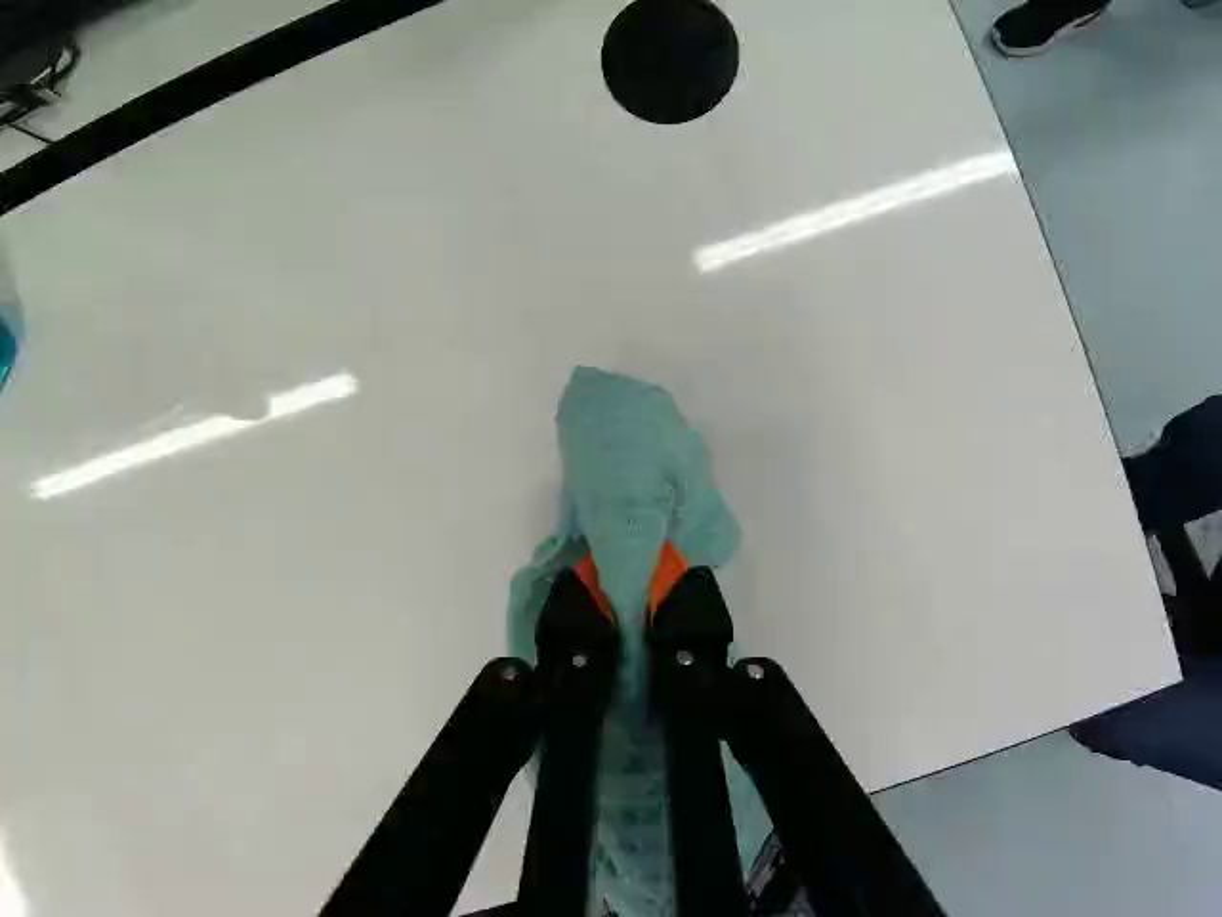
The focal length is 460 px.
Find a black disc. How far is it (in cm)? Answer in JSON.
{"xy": [669, 48], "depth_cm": 29.6}
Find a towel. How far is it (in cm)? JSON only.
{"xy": [638, 488], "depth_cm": 14.2}
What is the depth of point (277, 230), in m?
0.311
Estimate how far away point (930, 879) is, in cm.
105.9
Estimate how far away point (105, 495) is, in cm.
31.9
